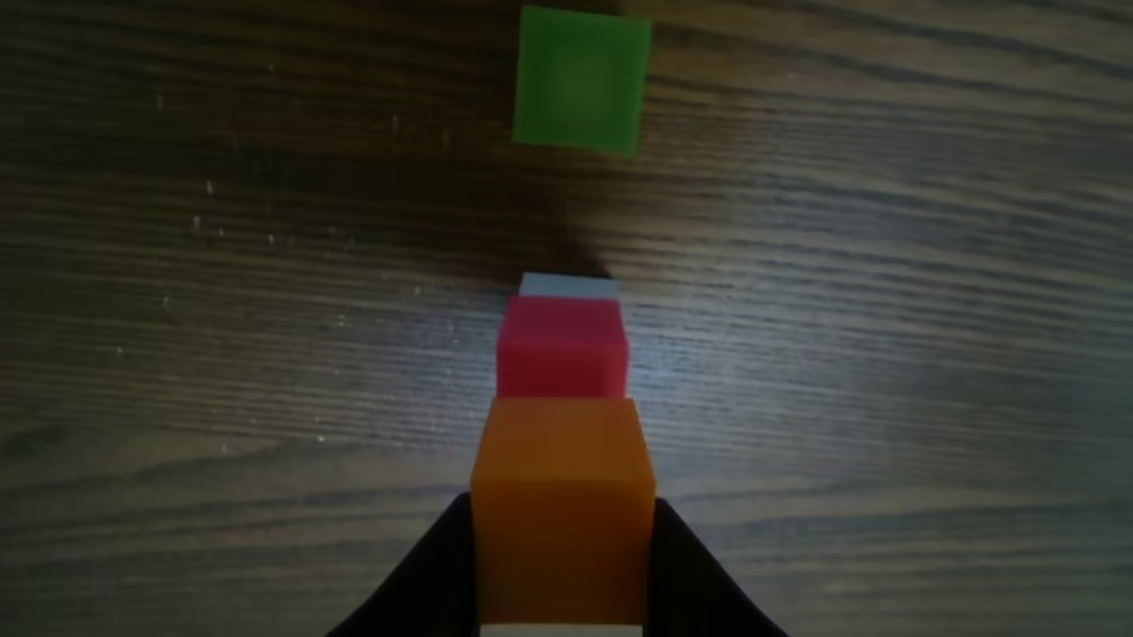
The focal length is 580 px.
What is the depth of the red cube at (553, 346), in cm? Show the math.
Actual span ≈ 2.5 cm
Endpoints: (498, 346), (627, 346)
Span in the image = 627 − 498 = 129 px
Depth = focal length × actual span ÷ span in the image = 580 × 2.5 ÷ 129 = 11.2 cm
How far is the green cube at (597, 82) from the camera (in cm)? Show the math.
Actual span ≈ 2.5 cm
Endpoints: (518, 73), (642, 88)
Span in the image = √((642 − 518)² + (88 − 73)²) = 125 px
Depth = focal length × actual span ÷ span in the image = 580 × 2.5 ÷ 125 = 11.6 cm
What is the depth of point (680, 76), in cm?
13.8
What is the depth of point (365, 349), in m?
0.17
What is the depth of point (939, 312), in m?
0.16
